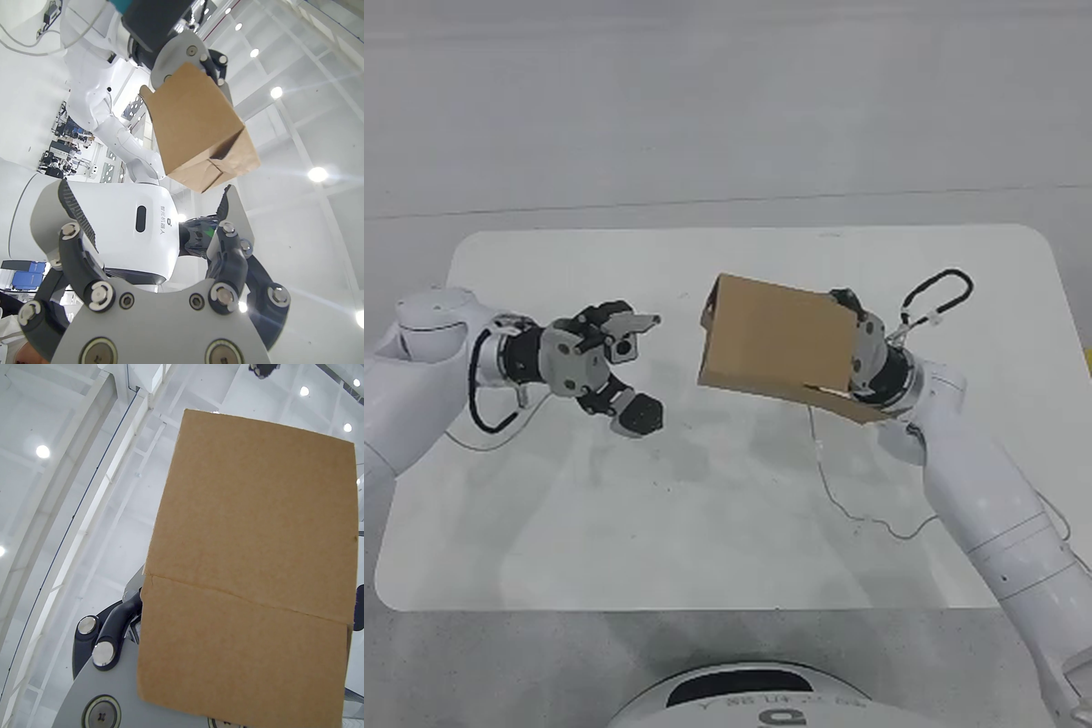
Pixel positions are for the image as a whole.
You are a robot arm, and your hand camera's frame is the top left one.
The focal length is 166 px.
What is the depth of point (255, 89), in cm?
470.8
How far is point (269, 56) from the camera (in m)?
4.53
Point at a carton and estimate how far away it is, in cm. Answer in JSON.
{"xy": [194, 131], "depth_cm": 15.1}
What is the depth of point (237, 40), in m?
5.52
